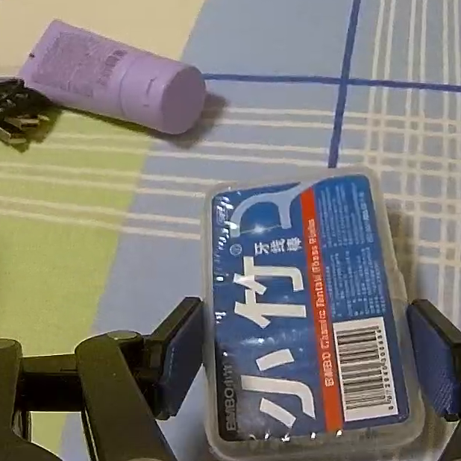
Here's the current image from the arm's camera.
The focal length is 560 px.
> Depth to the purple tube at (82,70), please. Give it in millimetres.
Looks like 222 mm.
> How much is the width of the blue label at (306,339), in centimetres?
Maybe 4.2 cm.
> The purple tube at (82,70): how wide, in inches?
It's about 1.2 in across.
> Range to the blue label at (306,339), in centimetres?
Somewhere near 12.5 cm.
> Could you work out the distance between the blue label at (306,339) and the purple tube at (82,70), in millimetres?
Close to 160 mm.
